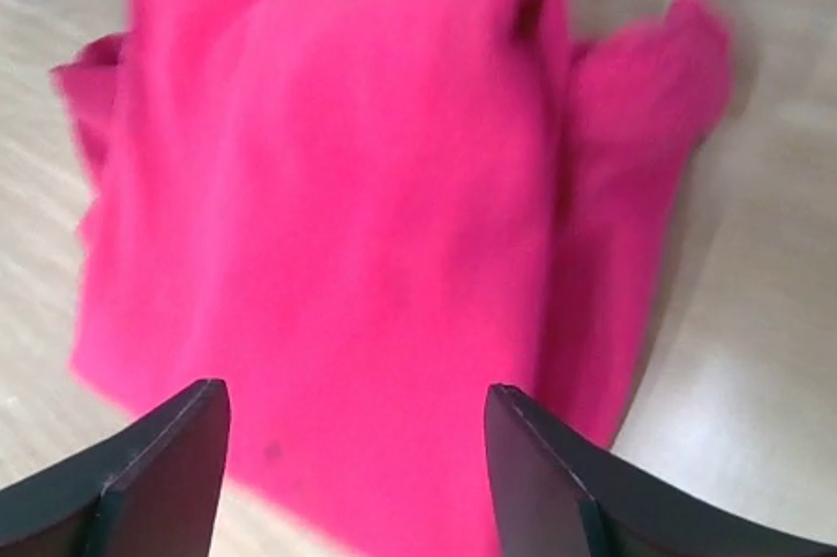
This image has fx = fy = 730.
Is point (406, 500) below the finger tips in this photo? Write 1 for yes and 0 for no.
1
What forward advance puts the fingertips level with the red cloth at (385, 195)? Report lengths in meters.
0.066
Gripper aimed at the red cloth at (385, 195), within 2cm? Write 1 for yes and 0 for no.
1
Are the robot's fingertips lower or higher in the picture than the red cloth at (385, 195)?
lower
